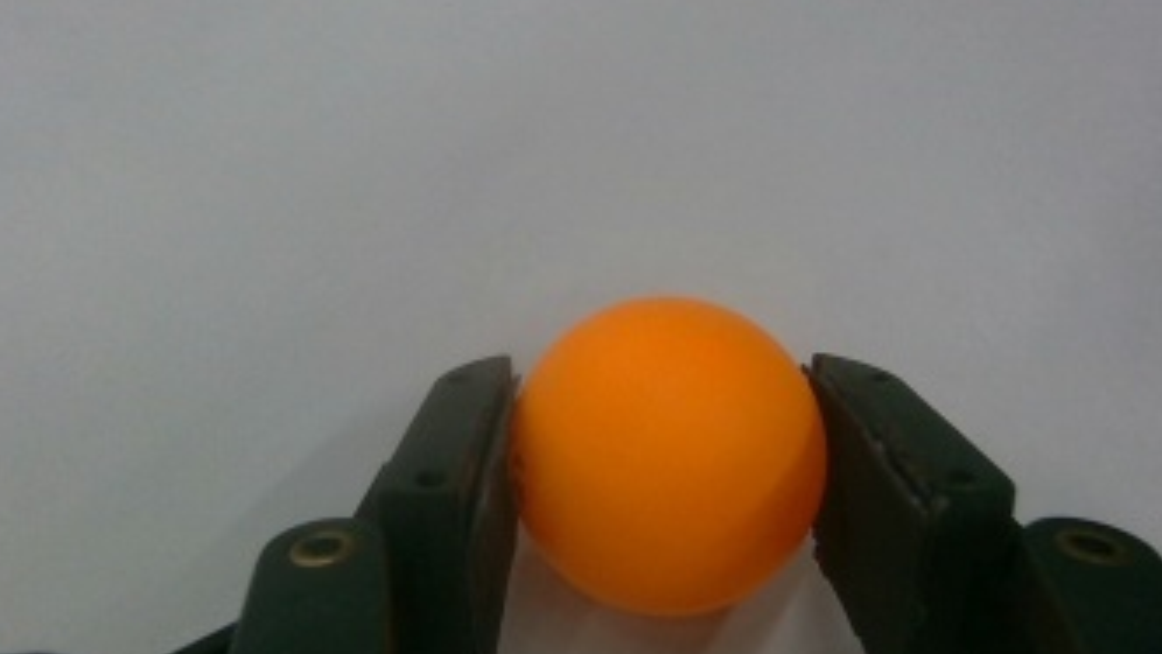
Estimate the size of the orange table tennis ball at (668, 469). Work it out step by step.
True span ≈ 3.2 cm
Edge pixels: (668, 299), (668, 613)
Span in the image = 613 − 299 = 314 px
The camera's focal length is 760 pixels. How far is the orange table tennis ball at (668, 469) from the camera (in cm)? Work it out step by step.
Depth = focal length × true span / span in the image = 760 × 3.2 / 314 = 7.7 cm
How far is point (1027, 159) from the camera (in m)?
0.172
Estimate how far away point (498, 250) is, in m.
0.141
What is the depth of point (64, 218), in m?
0.135
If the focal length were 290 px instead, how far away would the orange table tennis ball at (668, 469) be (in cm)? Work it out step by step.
Depth = focal length × true span / span in the image = 290 × 3.2 / 314 = 3.0 cm
